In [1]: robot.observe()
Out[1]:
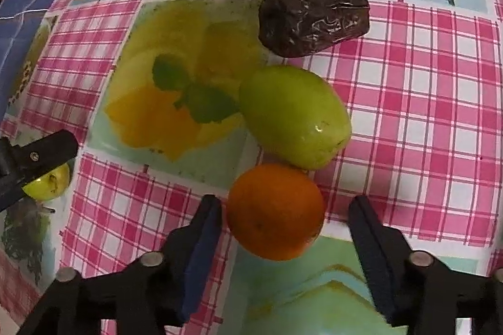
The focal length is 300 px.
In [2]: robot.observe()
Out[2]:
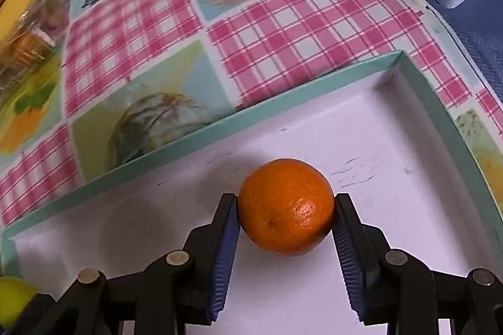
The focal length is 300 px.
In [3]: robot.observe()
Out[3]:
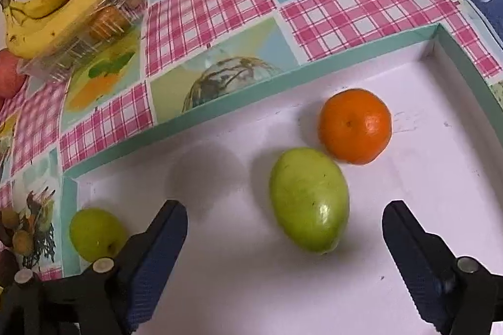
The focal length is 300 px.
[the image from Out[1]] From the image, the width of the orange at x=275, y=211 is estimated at 3.8 cm.
